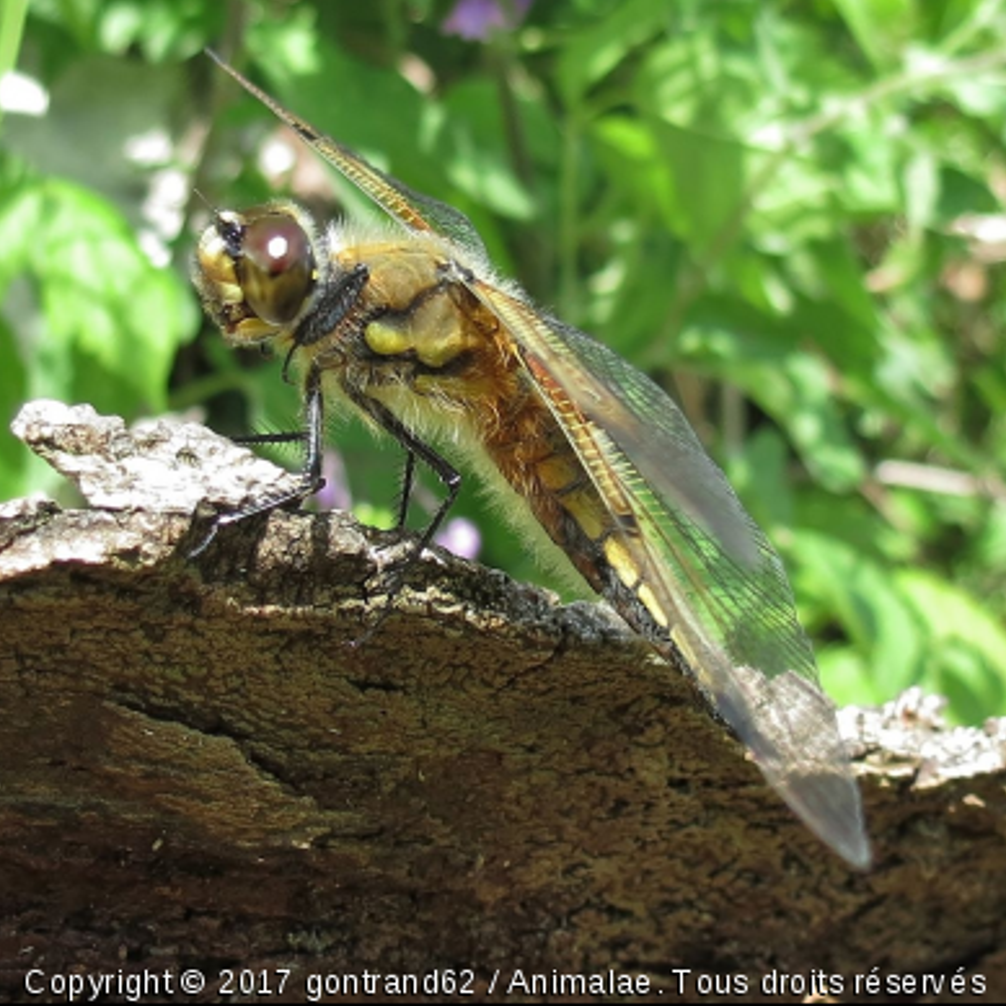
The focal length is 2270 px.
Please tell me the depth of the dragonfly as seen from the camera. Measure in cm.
11.9 cm.
